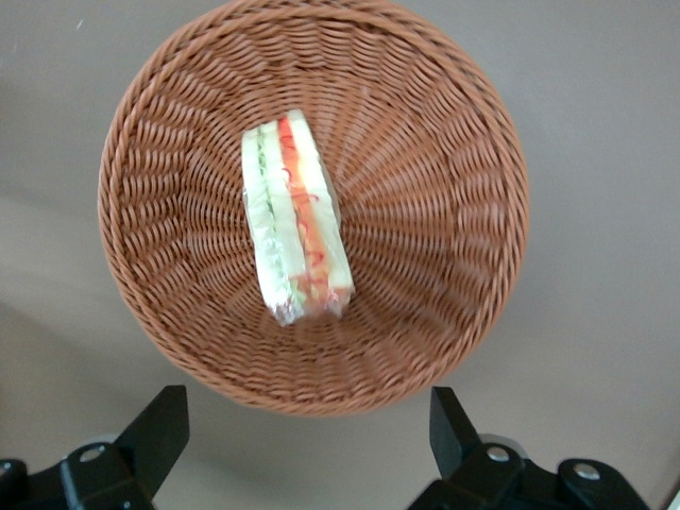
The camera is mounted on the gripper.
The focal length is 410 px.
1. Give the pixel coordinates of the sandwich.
column 295, row 223
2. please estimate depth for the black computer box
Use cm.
The camera can't see the black computer box from here.
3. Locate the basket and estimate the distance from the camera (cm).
column 446, row 213, 31.6 cm
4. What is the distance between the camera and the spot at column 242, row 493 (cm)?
41.2 cm
